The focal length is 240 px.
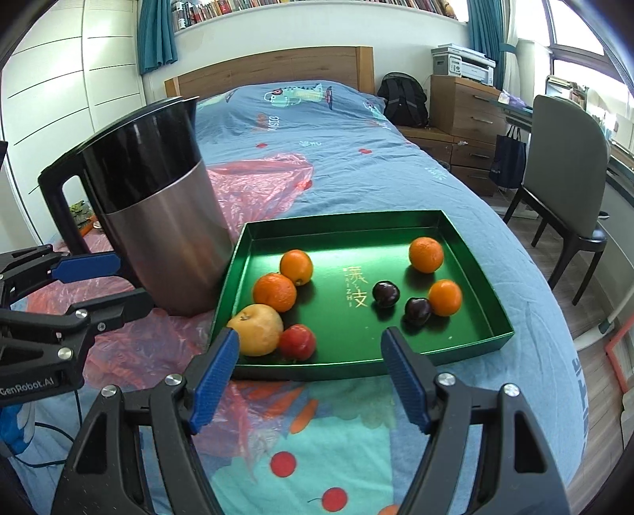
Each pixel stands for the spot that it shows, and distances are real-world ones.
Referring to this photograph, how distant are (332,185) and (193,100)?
1.087ft

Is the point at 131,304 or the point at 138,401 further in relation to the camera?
the point at 131,304

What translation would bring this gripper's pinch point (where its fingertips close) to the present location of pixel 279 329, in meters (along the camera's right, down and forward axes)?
(-0.028, 0.021, 0.085)

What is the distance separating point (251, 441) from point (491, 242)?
398 millimetres

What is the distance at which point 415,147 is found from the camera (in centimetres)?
78.1

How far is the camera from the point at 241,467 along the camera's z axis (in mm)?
139

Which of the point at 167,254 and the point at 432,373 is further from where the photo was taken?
the point at 167,254

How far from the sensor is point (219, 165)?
60.2 cm

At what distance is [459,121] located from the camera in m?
1.147

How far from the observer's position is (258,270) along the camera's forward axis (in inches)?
12.45

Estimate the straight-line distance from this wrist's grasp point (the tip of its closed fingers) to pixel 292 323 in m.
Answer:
0.124

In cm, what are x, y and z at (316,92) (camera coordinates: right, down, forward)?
(3.8, -94.8, 108.6)

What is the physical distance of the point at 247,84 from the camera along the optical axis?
4.391ft

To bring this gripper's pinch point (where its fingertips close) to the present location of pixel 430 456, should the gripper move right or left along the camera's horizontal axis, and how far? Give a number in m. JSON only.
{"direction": "right", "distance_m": 0.030}

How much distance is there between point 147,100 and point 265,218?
6.893 feet

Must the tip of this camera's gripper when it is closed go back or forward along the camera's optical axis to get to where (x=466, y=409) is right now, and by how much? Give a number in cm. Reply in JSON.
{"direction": "back", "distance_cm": 7.5}

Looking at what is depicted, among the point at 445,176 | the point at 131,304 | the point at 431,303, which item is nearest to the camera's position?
the point at 131,304

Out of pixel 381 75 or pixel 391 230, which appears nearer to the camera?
pixel 391 230

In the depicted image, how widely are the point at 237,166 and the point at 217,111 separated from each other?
73.3cm

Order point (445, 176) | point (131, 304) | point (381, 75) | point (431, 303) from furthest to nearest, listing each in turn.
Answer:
point (381, 75), point (445, 176), point (431, 303), point (131, 304)

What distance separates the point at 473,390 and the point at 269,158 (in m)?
0.692

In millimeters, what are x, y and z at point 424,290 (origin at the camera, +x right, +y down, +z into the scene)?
(133, 28, 260)

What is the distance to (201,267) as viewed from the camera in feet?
0.825

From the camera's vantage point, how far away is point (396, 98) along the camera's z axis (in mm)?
1253

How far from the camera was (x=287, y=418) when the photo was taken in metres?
0.176

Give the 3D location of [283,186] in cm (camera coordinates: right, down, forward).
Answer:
(-4.9, -15.1, 44.7)

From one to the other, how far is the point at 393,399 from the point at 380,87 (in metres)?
1.816
